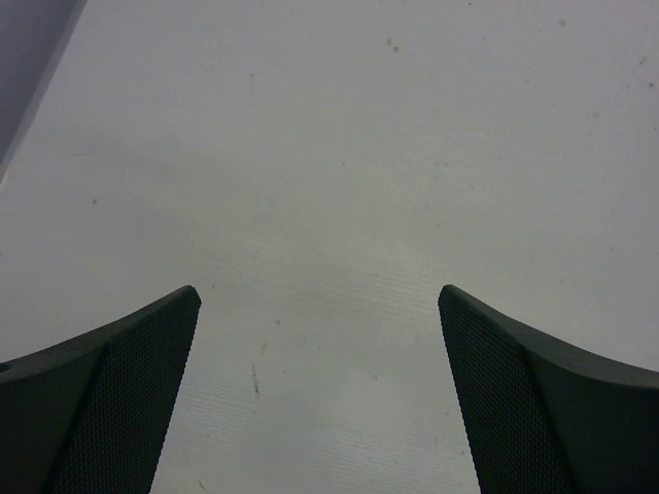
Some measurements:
Q1. whether the point at (192, 393) is farther from the viewer than the point at (151, 56)
True or false?
A1. false

Q2. Guess how far the point at (621, 259) is from the lens. Use mm.
A2. 360 mm

Q3. How far is the point at (412, 326) from where the picture was taken, in mm?
A3. 339 mm

Q4. Compute the depth of the point at (166, 154) in camera coordinates. Use mm.
A4. 362 mm

Q5. Tell me the distance between the camera and the point at (322, 218). Use mm.
A5. 356 mm

Q6. The point at (21, 277) is how far from the camera, in mm?
A6. 333 mm

